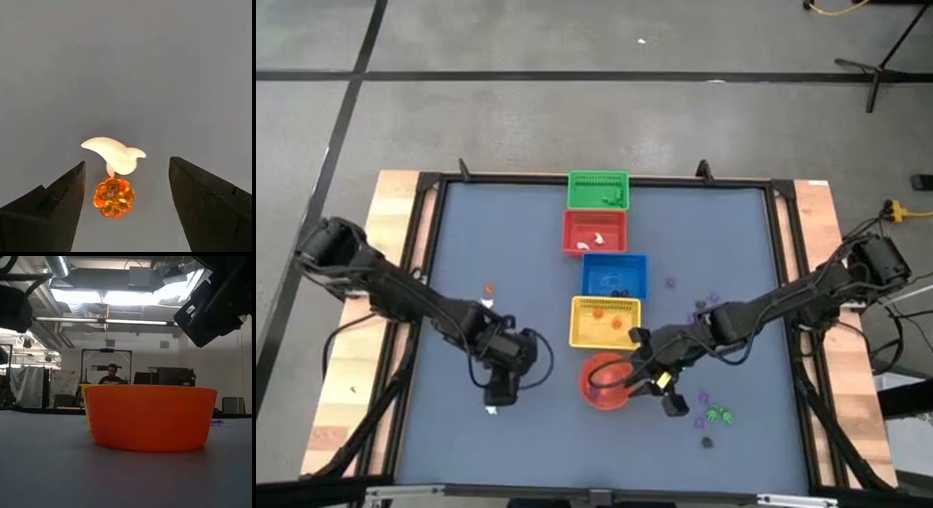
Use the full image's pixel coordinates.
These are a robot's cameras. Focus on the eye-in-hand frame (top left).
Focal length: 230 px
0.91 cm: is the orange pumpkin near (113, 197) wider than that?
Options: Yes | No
Yes
